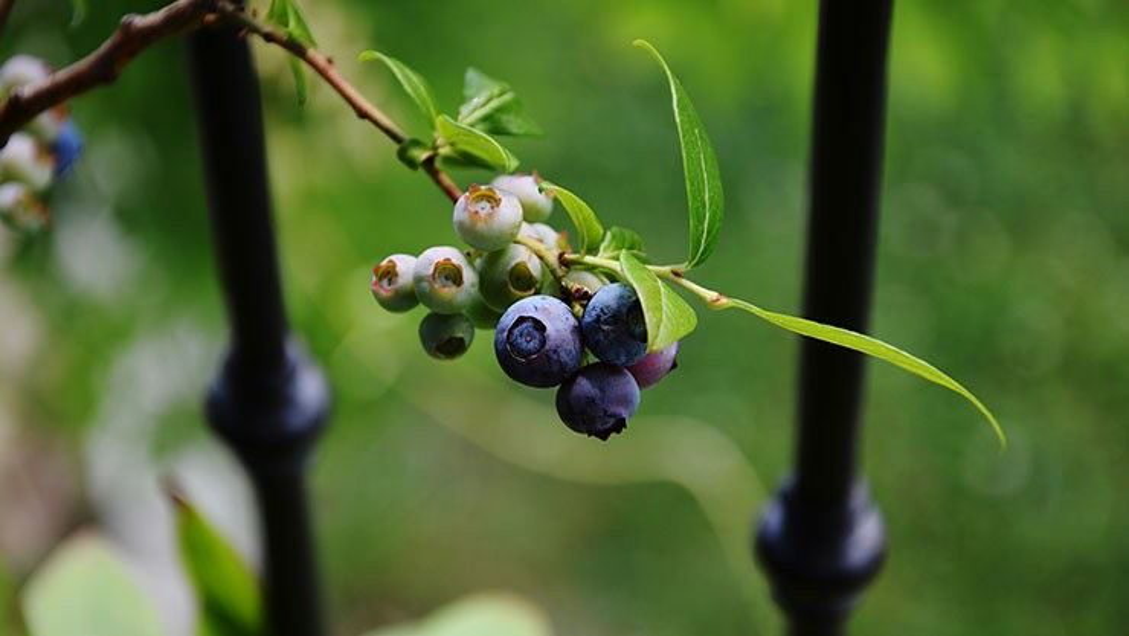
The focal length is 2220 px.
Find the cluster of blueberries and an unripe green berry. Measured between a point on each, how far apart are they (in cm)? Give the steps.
Cluster of blueberries: pixel (530, 308), depth ≈ 35.1 cm
Unripe green berry: pixel (487, 218), depth ≈ 35.7 cm
Offset in the image plane ≈ 1.6 cm
Depth offset = 35.7 - 35.1 = 0.6 cm
Straight-line distance = √(offset in the image plane² + depth offset²) = √(1.6² + 0.6²) = 1.7 cm
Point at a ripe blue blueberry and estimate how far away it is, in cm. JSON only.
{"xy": [539, 342], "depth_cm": 35.1}
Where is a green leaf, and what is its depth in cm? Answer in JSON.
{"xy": [868, 348], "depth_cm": 34.2}
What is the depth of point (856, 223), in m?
0.456
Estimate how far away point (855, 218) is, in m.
0.455
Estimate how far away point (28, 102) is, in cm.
39.5
